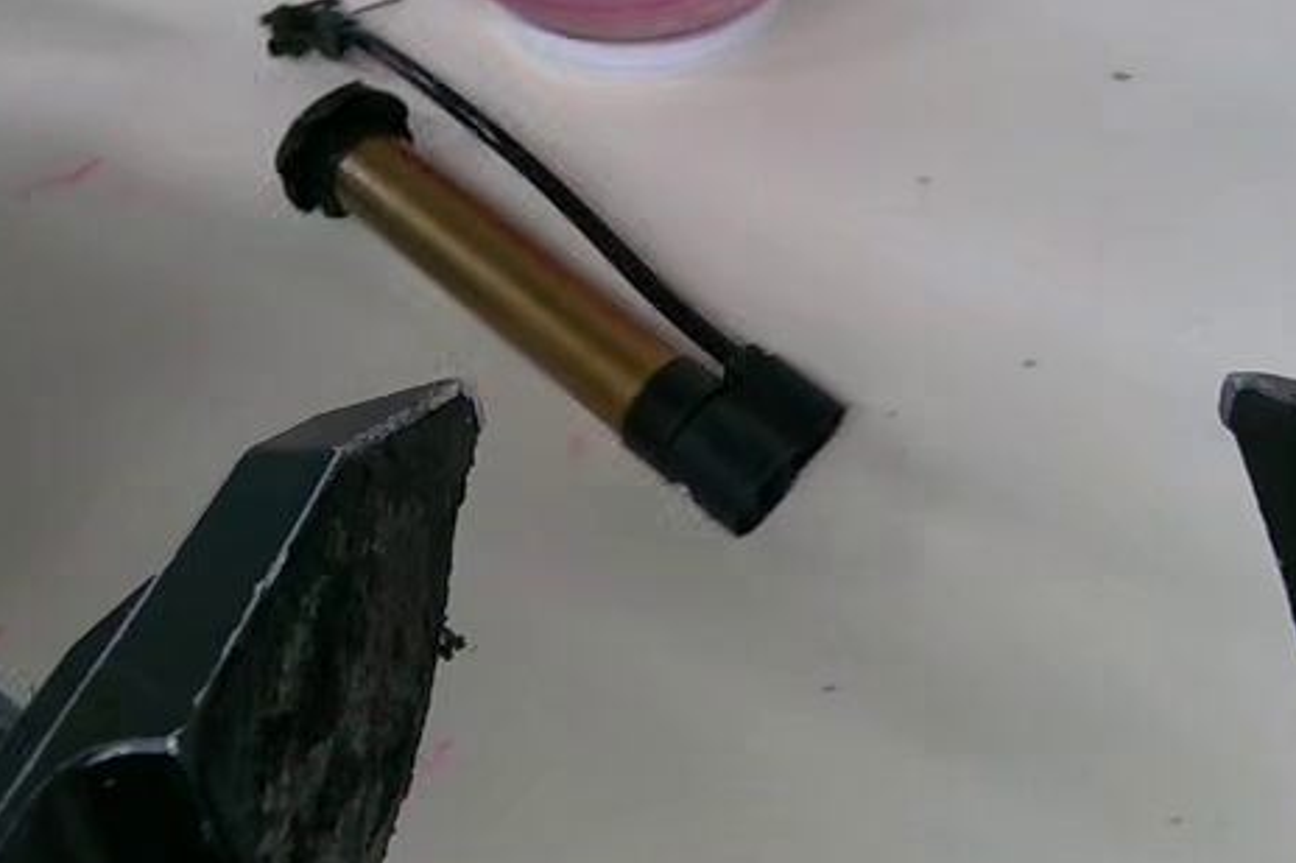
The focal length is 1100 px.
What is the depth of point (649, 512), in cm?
28.7
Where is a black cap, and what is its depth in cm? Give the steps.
Position in the image: (350, 115)
Edge pixels: (291, 200), (384, 96)
Size in pixels = √((384 - 291)² + (200 - 96)²) = 140 px
Physical size ≈ 4.3 cm
Depth = focal length × physical size / size in pixels = 1100 × 4.3 / 140 = 33.8 cm
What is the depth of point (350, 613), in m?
0.073
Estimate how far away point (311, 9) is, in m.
0.391
